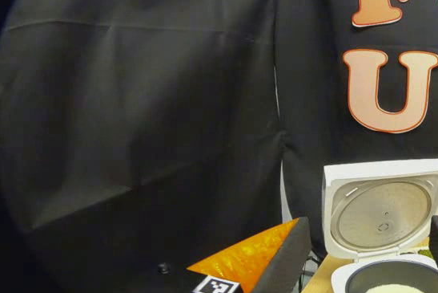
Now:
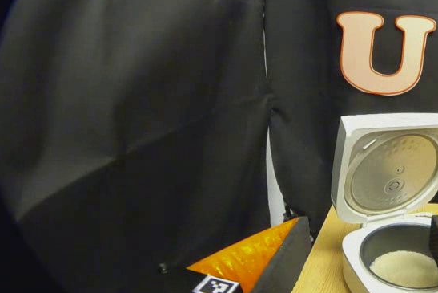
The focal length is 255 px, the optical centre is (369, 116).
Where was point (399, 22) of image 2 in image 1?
[403, 58]
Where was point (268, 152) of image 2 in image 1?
[282, 184]
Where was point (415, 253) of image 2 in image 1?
[403, 286]
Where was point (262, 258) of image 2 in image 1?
on the gripper
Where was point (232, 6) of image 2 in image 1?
[241, 47]
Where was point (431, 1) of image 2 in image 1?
[435, 33]
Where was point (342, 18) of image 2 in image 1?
[347, 56]
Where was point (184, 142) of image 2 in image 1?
[197, 175]
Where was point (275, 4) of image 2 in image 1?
[284, 42]
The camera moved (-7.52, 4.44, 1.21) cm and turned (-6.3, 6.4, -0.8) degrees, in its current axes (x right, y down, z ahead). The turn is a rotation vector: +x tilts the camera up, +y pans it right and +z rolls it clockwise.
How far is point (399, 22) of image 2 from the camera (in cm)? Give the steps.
In image 1: (403, 58)
Lens distortion: too large to triangulate
Depth ~ 80.1 cm
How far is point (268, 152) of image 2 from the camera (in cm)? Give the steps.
In image 1: (282, 184)
Lens distortion: too large to triangulate
Depth ~ 99.3 cm
